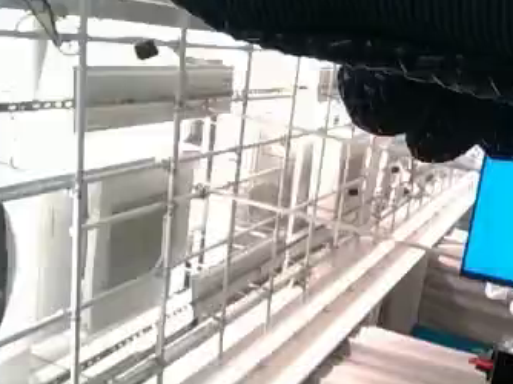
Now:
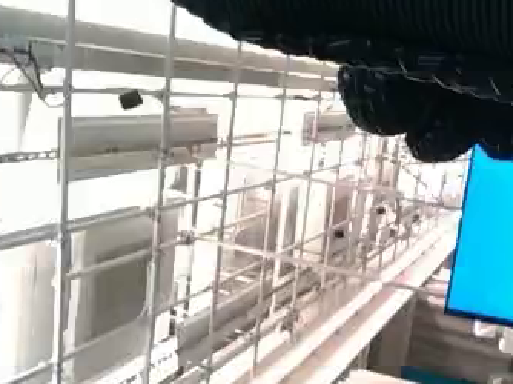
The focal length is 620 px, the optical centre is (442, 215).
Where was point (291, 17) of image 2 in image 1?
on the gripper
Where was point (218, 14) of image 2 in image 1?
on the gripper
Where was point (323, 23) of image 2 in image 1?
on the gripper
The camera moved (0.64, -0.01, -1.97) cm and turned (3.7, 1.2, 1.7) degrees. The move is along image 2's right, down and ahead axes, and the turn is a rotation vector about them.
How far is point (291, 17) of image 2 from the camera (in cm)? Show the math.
In image 1: it moves with the camera, so can't triangulate
Depth by eye ≈ 6.9 cm
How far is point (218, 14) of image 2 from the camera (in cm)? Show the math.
In image 1: it moves with the camera, so can't triangulate
Depth by eye ≈ 7.3 cm
